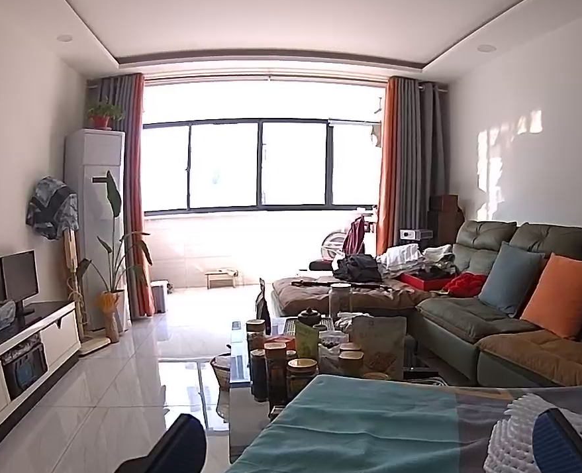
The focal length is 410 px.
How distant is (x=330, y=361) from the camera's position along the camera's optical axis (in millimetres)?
1172

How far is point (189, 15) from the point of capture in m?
2.609

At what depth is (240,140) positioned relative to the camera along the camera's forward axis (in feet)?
16.718

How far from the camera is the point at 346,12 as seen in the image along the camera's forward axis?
2.657 metres

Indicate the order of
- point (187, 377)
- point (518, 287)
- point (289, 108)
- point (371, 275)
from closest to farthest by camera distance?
1. point (518, 287)
2. point (187, 377)
3. point (371, 275)
4. point (289, 108)

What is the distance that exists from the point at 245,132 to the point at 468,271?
3394 mm

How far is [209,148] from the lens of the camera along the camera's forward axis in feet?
16.613

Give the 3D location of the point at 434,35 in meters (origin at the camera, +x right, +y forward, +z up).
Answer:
(1.062, 2.886, 1.679)

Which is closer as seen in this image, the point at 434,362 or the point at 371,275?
the point at 434,362

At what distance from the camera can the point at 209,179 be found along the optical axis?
5111 millimetres

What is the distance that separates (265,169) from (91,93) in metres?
2.420

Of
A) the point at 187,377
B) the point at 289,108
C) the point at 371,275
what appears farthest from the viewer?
the point at 289,108

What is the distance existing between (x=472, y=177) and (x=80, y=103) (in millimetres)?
3743

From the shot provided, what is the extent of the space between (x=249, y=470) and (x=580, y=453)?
0.292m

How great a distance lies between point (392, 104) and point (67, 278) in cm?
329.3

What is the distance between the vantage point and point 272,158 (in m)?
5.185

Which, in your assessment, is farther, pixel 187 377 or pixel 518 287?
pixel 187 377

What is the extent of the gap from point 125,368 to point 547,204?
3.035m

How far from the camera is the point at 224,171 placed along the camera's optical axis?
513.2cm

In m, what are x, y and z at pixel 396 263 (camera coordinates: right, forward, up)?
(0.823, 3.098, -0.203)

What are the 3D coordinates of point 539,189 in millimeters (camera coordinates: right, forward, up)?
(1690, 2436, 385)

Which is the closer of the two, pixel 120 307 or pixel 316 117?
pixel 120 307

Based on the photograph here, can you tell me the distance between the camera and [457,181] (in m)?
3.668
